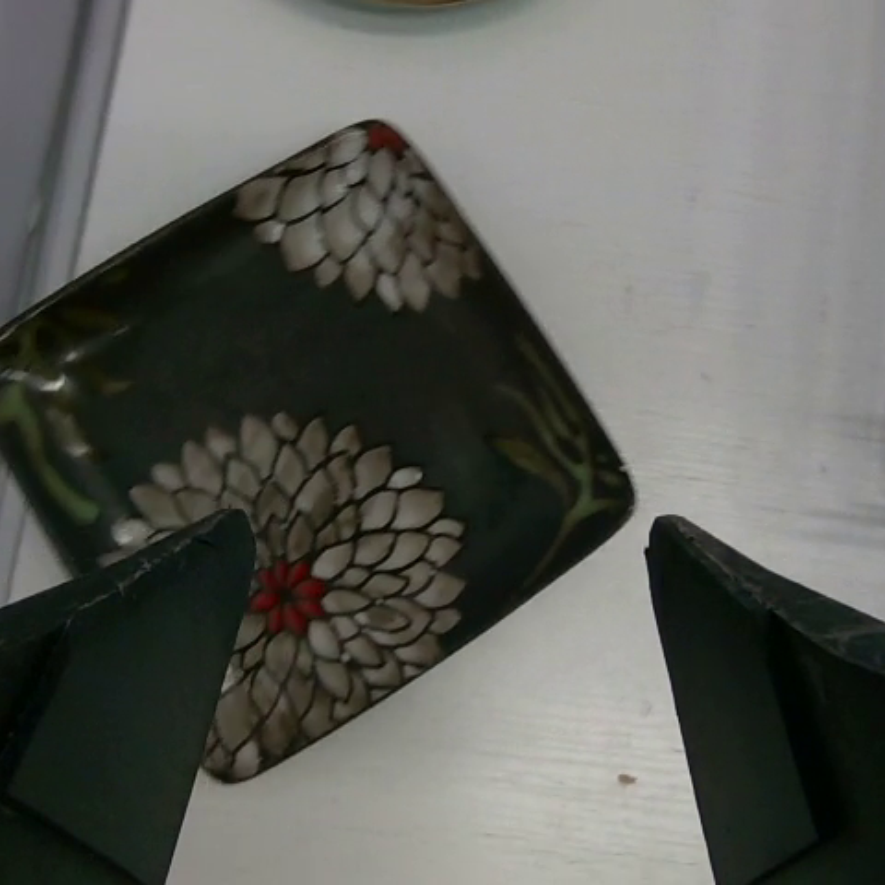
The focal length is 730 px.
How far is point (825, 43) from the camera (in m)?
0.328
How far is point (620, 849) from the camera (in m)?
0.288
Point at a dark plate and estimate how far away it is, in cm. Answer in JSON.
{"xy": [312, 358], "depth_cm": 28.7}
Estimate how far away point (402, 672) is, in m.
0.265
